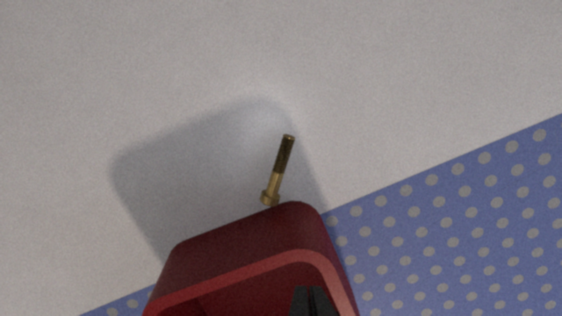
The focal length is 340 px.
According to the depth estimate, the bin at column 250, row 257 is 0.18m from the camera.
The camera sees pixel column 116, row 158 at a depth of 0.21m.
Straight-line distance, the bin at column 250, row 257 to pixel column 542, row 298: 0.23m.
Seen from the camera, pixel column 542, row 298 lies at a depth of 0.26m.
